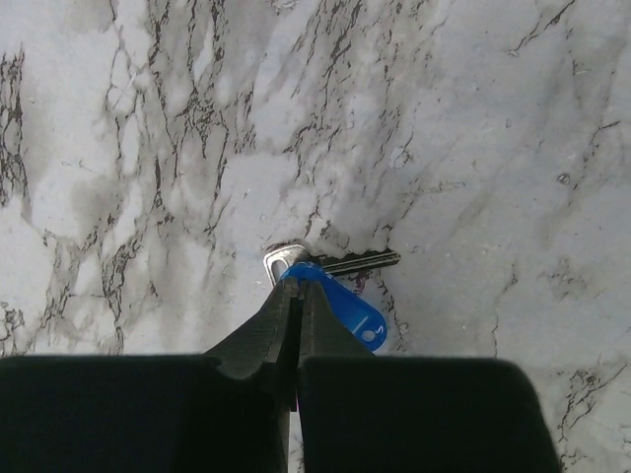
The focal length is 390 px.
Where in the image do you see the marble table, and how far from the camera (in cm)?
[493, 148], 13.3 cm

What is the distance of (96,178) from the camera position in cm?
16.7

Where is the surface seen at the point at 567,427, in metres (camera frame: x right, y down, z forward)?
(0.098, 0.073, 0.151)

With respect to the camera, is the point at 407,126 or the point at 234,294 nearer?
the point at 407,126

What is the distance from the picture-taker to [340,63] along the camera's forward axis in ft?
0.449

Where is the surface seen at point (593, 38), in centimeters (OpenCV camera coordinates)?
(8.6, -6.4, 12.0)

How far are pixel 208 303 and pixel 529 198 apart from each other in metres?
0.135

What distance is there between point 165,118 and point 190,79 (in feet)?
0.063

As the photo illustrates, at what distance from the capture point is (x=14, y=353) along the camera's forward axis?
201mm

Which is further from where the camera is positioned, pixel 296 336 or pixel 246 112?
pixel 246 112

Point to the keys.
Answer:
[345, 308]

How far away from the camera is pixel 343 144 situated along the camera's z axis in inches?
5.63

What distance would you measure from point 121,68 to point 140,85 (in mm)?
10

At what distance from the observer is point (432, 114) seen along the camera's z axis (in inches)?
5.31

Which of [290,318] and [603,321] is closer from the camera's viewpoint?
[290,318]

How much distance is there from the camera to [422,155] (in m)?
0.138

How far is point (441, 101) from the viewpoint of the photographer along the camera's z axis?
133 millimetres

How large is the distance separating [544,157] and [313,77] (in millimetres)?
85

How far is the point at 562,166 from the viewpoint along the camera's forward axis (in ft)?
0.427
